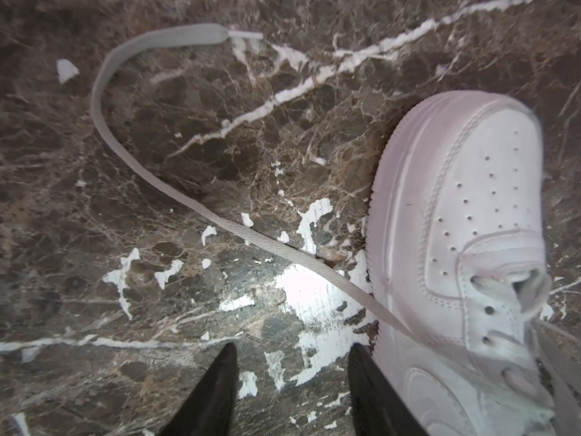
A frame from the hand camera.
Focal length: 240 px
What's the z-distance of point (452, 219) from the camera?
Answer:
11.7 centimetres
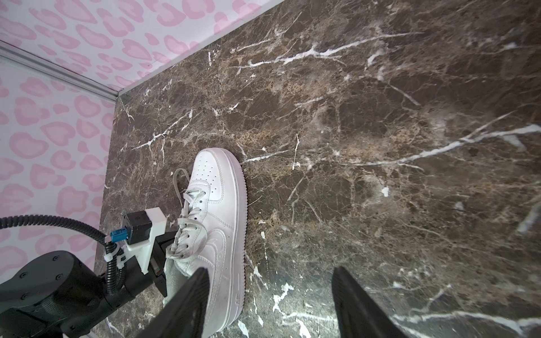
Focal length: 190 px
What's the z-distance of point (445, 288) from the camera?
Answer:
19.9 centimetres
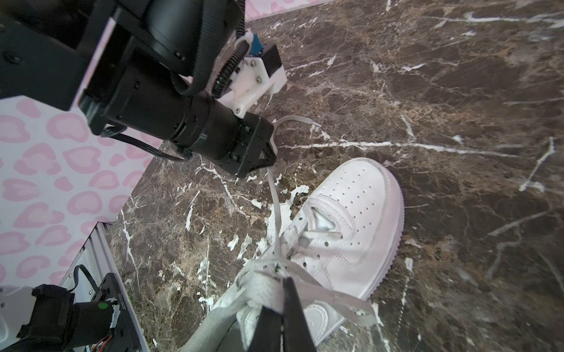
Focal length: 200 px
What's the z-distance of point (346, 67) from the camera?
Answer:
33.3 centimetres
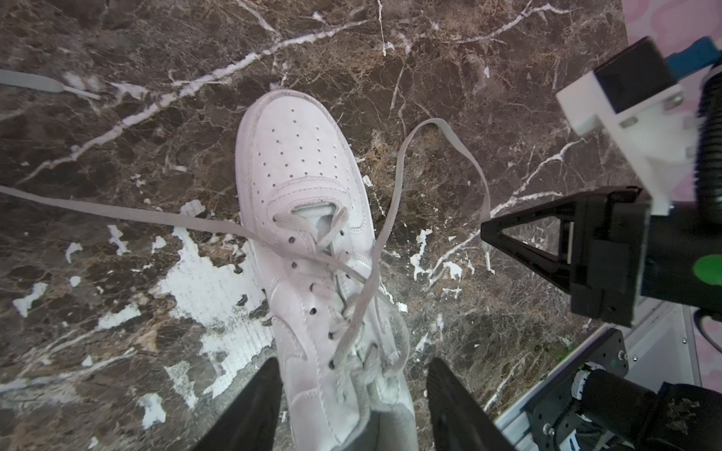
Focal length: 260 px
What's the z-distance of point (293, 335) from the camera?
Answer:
14.1 centimetres
